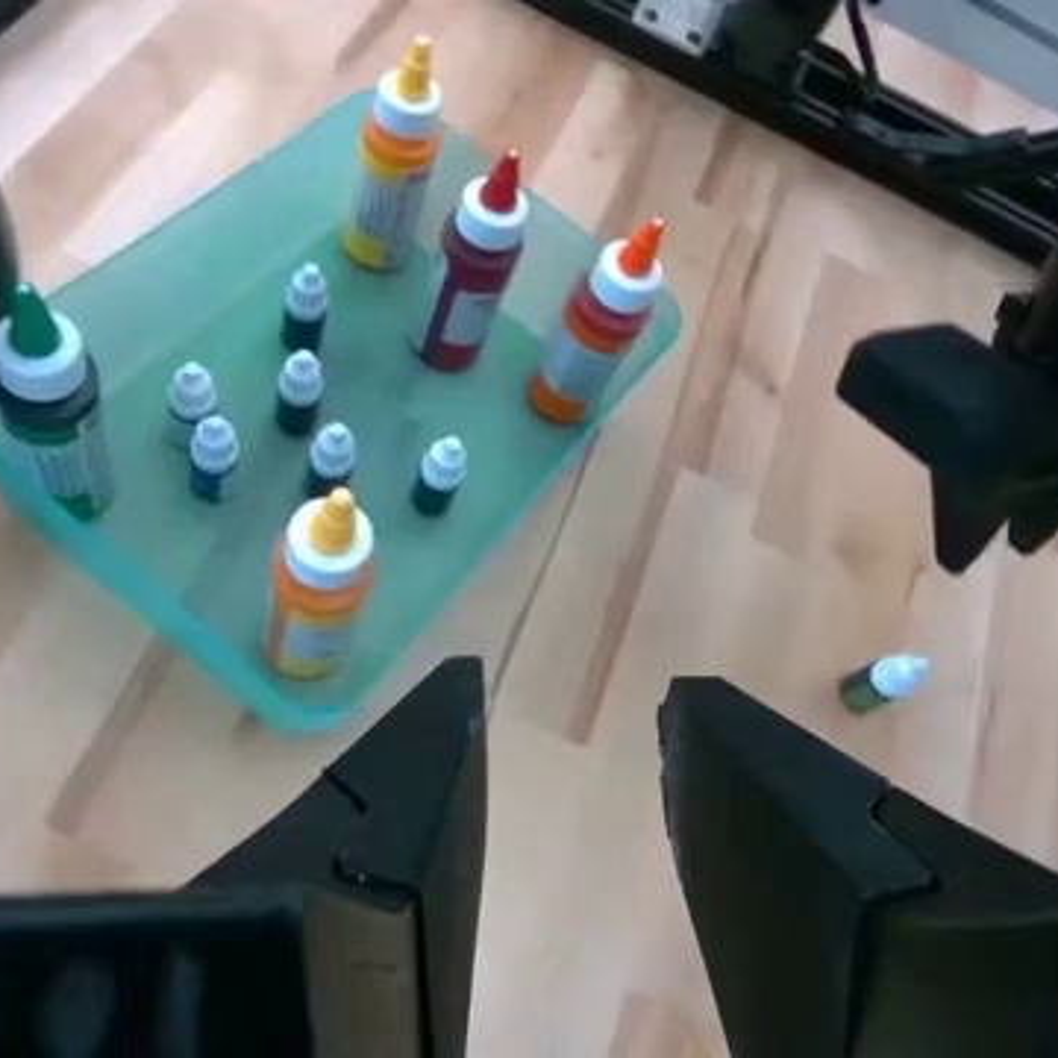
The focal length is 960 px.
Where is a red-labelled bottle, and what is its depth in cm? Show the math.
Position in the image: (480, 239)
Endpoints: (443, 248), (511, 274)
Span in the image = sqrt((511 - 443)**2 + (274 - 248)**2) = 73 px
Real span ~ 3.1 cm
Depth = focal length * real span / span in the image = 960 * 3.1 / 73 = 40.8 cm
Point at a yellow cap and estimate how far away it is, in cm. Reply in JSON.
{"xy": [415, 69], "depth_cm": 38.8}
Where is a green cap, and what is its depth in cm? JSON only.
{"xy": [30, 318], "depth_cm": 29.3}
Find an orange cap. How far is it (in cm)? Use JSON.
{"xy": [645, 245], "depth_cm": 37.7}
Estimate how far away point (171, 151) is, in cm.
47.3
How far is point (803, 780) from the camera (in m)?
0.076
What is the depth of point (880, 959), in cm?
6.0
